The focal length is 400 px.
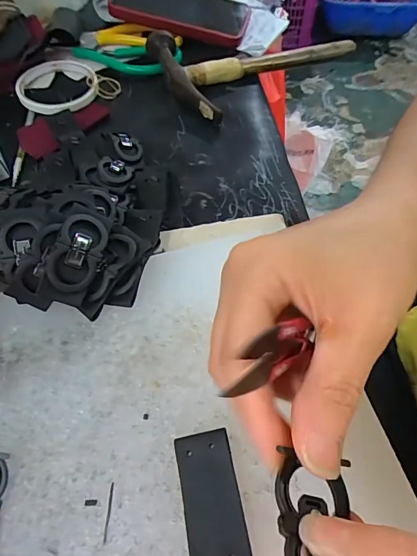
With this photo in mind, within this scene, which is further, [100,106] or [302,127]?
[302,127]

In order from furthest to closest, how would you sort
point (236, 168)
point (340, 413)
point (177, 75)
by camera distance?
point (177, 75), point (236, 168), point (340, 413)

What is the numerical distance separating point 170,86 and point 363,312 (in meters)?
0.360

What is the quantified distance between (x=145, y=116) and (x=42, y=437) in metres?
0.333

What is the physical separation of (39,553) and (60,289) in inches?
5.01

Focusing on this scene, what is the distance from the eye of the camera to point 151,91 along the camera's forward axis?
0.433 m

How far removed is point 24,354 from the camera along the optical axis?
23.0cm

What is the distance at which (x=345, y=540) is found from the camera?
0.117 metres

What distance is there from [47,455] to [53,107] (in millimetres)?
354

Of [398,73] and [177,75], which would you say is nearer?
[177,75]

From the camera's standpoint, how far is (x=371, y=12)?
1.765m

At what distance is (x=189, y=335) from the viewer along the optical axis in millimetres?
232

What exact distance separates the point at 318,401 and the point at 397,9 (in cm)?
235.8

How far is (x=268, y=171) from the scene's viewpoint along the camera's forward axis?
14.12 inches

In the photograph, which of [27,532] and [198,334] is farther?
[198,334]

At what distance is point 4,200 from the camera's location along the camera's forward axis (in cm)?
25.1

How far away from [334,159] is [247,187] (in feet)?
4.087

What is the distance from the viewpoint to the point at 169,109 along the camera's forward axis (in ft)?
1.368

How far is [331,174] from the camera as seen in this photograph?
1450 millimetres

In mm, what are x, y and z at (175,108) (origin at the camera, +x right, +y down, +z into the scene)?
(-35, -178, 415)

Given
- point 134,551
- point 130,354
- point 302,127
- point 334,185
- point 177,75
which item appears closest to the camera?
point 134,551

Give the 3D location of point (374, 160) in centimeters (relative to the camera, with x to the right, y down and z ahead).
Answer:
(62.1, -43.9, 149.5)

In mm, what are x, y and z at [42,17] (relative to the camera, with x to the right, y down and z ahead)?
(-218, -341, 514)
